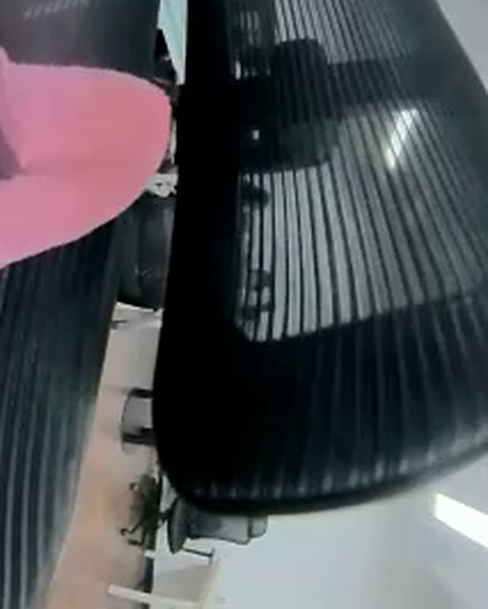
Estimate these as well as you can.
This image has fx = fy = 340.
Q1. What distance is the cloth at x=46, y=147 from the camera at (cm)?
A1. 8.9

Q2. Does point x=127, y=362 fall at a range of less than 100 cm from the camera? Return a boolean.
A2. false

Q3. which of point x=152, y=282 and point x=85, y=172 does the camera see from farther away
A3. point x=152, y=282

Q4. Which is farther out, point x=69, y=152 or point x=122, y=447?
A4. point x=122, y=447

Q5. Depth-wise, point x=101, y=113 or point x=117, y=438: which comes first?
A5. point x=101, y=113

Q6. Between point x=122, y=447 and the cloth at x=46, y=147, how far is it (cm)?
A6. 301.4

